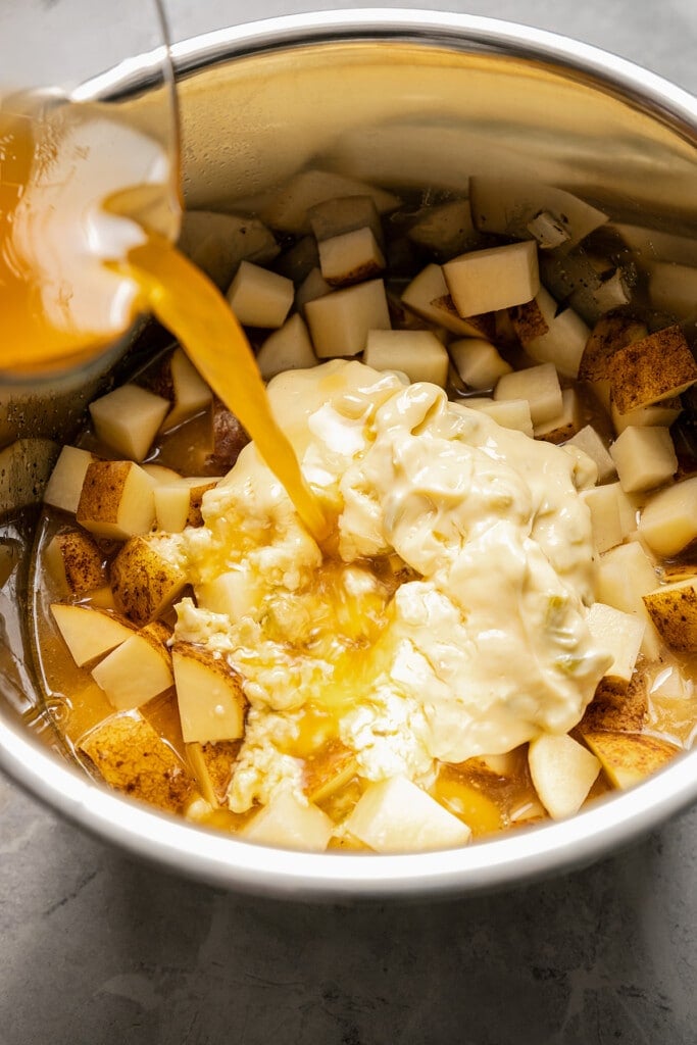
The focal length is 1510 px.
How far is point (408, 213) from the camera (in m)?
0.503
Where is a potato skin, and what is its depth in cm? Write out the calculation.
Location: (144, 580)
Opposite edges: (138, 537), (149, 621)
Size in the image = sqrt((149 - 138)^2 + (621 - 537)^2) = 85 px
True size ≈ 2.6 cm
Distance = focal length * true size / size in the image = 1510 * 2.6 / 85 = 46.2 cm
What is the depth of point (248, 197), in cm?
49.1
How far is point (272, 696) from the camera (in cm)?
44.0
